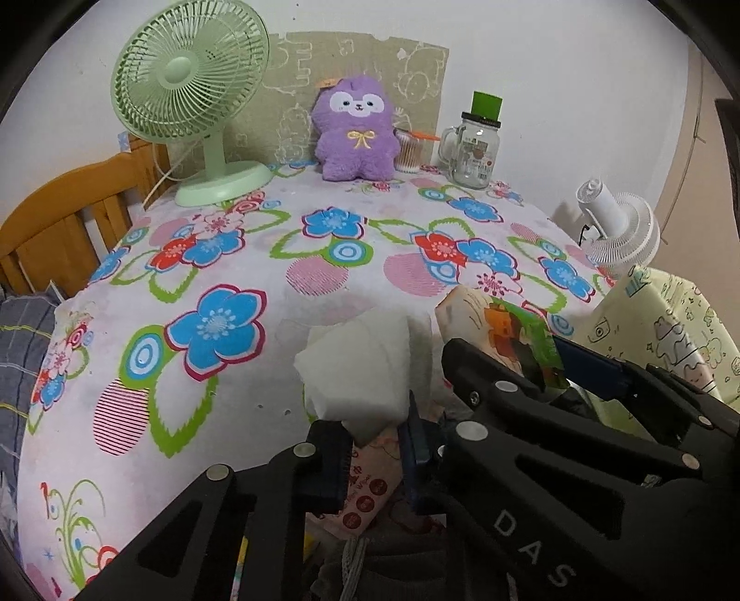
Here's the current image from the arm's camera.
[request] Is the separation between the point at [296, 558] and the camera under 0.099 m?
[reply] Yes
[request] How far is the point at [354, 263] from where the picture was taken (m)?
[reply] 0.255 m
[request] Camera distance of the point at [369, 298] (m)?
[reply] 0.224 m
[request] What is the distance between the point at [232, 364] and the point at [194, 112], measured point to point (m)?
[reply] 0.311 m
